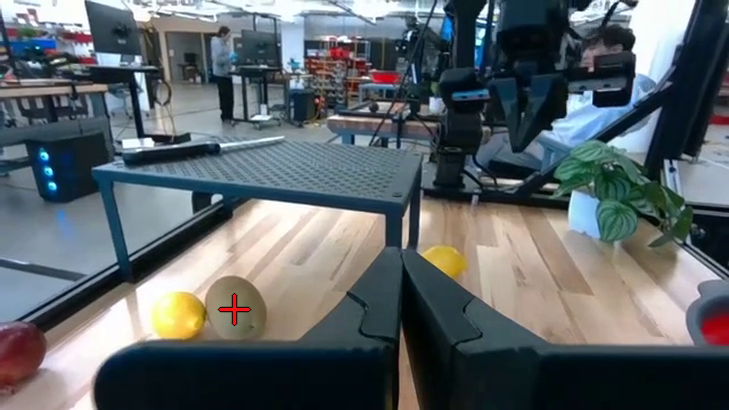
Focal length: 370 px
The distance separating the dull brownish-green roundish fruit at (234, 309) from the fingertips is 309 mm.
